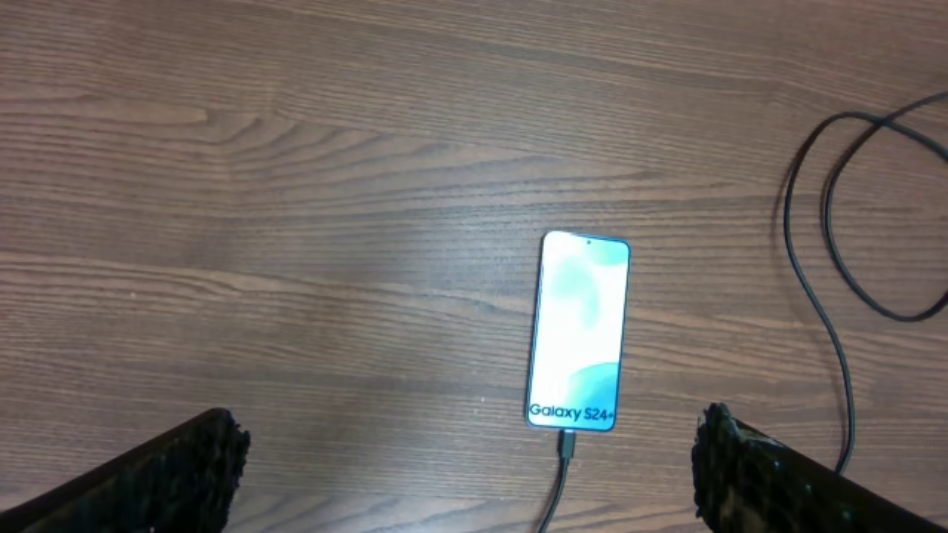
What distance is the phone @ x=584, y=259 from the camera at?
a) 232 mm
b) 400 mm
b
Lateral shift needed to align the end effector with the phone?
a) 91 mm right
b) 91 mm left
a
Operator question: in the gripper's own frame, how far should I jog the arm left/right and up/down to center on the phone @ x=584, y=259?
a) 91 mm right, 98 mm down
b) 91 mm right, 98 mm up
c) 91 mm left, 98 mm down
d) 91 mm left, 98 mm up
a
